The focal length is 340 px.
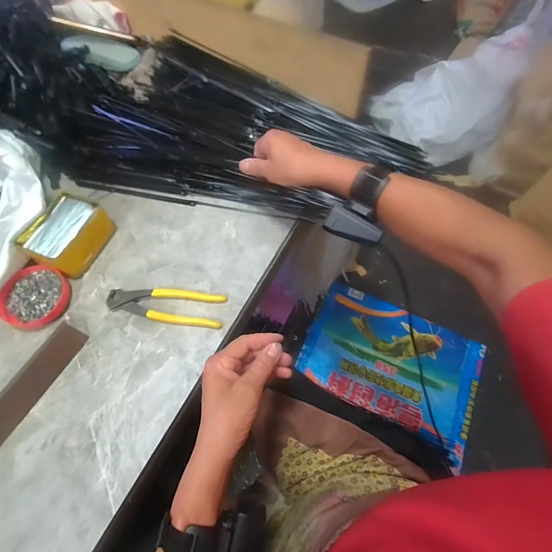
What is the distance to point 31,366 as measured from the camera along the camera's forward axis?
0.44 m

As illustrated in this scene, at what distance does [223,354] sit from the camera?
14.18 inches

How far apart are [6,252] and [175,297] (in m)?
0.24

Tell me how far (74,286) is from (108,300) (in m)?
0.07

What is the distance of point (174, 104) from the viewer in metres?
0.61

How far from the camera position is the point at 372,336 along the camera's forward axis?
1.26 metres

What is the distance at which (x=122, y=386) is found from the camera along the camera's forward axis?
17.39 inches

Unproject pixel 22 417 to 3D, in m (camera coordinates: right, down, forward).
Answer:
(-0.317, 0.177, 0.426)

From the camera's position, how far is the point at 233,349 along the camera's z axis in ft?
1.20

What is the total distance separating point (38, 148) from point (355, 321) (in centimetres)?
106.0

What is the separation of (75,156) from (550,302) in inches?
27.03

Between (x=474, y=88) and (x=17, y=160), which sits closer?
(x=17, y=160)

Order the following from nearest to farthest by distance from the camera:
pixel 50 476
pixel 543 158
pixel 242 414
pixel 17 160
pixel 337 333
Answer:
1. pixel 242 414
2. pixel 50 476
3. pixel 17 160
4. pixel 337 333
5. pixel 543 158

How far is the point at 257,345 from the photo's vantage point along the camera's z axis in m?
0.39

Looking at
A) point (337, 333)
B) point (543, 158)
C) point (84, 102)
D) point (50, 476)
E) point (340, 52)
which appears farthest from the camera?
point (543, 158)

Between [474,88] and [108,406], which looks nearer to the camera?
[108,406]

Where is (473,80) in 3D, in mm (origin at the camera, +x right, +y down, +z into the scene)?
(862, -854, 1485)

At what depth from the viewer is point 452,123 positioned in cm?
151.6

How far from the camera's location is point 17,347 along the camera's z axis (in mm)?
472

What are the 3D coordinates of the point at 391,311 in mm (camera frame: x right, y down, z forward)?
(443, 135, 1308)

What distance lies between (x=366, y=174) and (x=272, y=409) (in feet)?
1.28

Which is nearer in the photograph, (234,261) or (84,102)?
(234,261)

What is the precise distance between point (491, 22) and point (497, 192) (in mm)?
1378
